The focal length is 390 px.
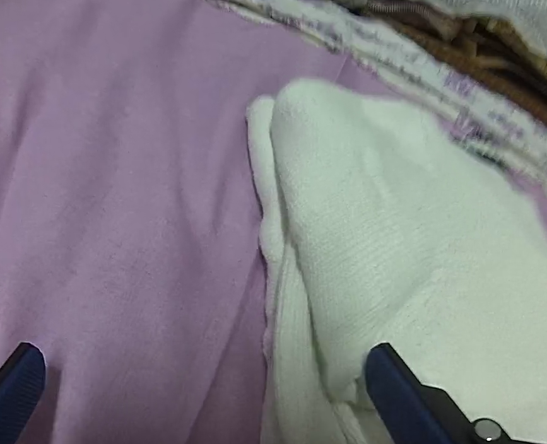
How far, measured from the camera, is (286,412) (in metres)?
0.121

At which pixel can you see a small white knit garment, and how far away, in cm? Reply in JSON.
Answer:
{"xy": [386, 255], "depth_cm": 14.3}

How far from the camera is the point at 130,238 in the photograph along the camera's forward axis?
151 mm

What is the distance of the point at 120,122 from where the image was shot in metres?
0.196

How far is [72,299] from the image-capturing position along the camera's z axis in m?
0.125

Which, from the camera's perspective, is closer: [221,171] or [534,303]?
[534,303]

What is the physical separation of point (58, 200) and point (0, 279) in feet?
0.150

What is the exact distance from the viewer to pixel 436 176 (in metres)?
0.187

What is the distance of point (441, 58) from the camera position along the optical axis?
0.524m

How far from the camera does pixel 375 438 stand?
0.113m

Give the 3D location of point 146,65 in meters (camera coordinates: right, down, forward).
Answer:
(-0.083, -0.109, 0.241)

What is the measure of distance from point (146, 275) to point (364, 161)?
105mm

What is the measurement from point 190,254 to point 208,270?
0.010m

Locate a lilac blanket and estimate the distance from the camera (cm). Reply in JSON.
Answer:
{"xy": [20, 204], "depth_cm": 14.1}

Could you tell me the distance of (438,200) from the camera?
17.3cm

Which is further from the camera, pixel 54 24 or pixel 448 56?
pixel 448 56

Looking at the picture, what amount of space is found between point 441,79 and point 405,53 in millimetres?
50

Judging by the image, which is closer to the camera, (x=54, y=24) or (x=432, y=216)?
(x=432, y=216)

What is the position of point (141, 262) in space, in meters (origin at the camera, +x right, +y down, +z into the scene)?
(-0.052, 0.016, 0.146)
